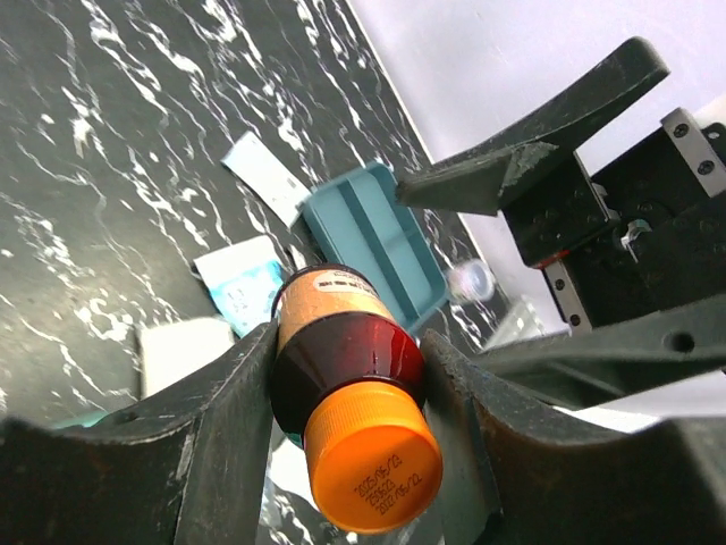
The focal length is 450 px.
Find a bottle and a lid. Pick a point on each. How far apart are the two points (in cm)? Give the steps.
Bottle: pixel (346, 379), depth ≈ 10.8 cm
Lid: pixel (371, 447), depth ≈ 9.0 cm
Offset across the image ≈ 1.1 cm
Depth offset = 10.8 - 9.0 = 1.8 cm
Distance = sqrt(offset across the image^2 + depth offset^2) = sqrt(1.1^2 + 1.8^2) = 2.1 cm
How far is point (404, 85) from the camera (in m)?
0.717
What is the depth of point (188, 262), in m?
0.439
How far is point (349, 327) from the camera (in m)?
0.119
